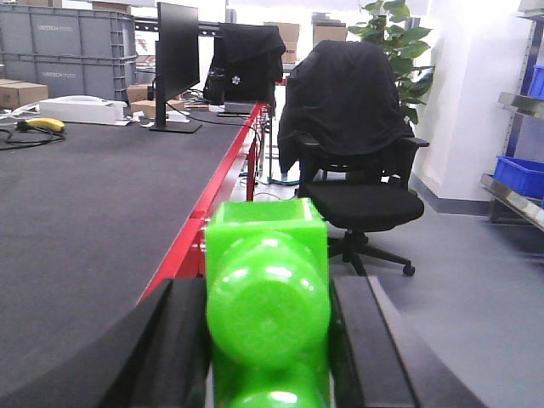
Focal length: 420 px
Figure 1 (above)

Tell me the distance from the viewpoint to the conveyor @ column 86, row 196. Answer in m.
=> 0.96 m
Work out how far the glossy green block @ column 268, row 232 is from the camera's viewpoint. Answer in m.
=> 0.10 m
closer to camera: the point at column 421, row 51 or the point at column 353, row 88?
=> the point at column 353, row 88
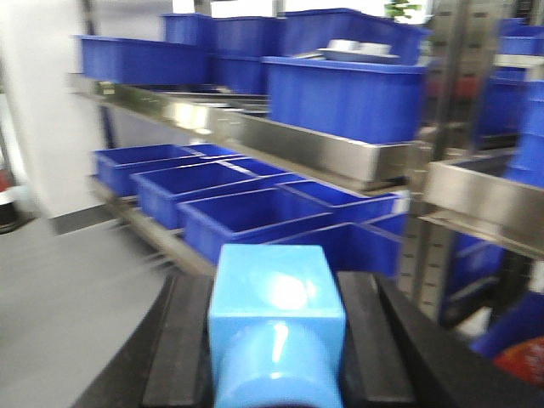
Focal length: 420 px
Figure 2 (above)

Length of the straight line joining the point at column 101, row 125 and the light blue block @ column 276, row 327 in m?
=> 2.36 m
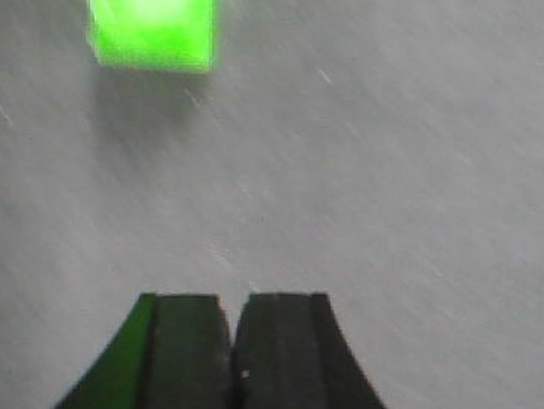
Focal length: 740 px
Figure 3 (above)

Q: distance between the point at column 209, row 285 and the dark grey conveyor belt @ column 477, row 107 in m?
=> 0.10 m
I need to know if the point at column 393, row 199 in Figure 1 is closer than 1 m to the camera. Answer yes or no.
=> no
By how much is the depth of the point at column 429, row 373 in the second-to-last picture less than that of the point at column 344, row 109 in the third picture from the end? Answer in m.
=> 2.06 m
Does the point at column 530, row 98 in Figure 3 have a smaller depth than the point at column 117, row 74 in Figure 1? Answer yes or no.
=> yes
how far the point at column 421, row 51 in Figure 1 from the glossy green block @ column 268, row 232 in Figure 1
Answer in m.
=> 3.15 m
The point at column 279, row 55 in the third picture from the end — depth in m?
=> 2.35 m
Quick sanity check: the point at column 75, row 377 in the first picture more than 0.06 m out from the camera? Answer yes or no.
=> yes
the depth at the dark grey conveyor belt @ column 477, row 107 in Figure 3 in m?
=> 0.23 m
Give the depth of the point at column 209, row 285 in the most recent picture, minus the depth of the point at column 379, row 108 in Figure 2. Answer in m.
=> -0.58 m
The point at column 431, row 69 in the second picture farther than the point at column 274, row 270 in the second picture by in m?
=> 0.67 m
